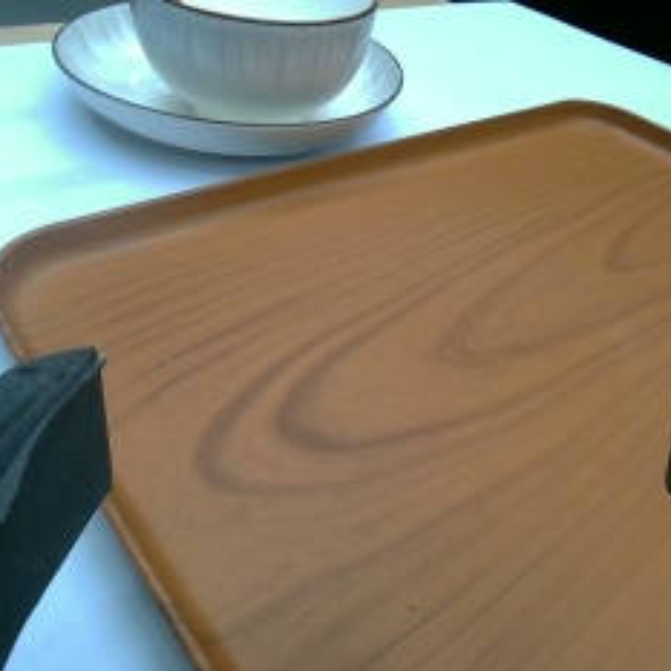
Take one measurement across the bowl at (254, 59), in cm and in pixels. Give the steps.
Actual size ~ 9.6 cm
Edge pixels: (148, 60), (361, 60)
Size in pixels = 361 - 148 = 213 px
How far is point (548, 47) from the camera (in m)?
0.522
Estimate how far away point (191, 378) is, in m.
0.196
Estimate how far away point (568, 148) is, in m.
0.361
